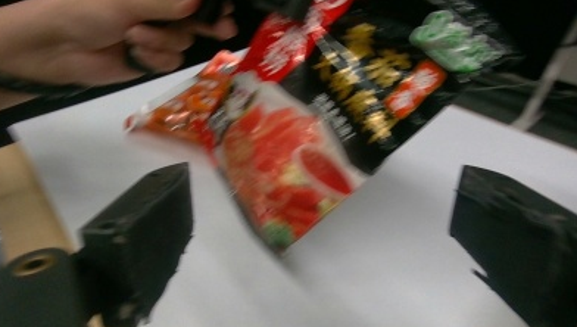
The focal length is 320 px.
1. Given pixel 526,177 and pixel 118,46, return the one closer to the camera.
pixel 118,46
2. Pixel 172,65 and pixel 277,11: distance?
Approximately 9.9 cm.
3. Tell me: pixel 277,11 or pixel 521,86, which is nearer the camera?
Pixel 277,11, I think.
